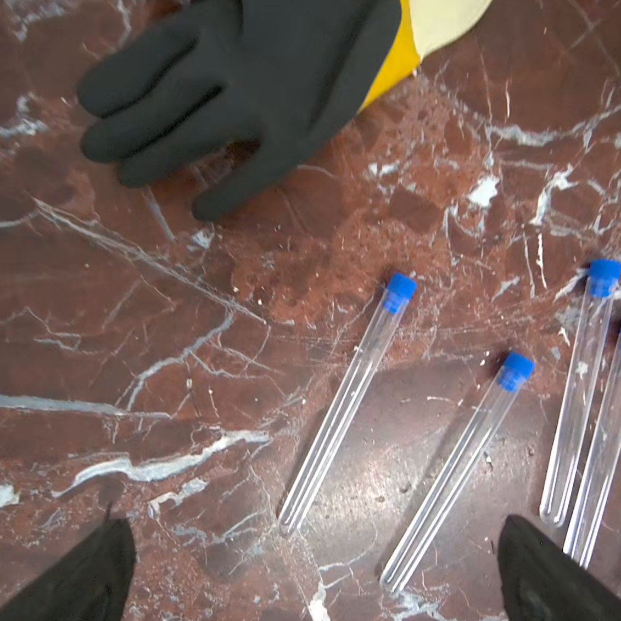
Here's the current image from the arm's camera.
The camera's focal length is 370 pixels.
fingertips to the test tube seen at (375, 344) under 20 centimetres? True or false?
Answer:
True
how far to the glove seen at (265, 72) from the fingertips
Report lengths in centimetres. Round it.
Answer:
Looks like 20 centimetres.
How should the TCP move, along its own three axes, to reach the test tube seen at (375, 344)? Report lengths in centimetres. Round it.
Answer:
Shift 4 centimetres right, 2 centimetres down and 13 centimetres forward.
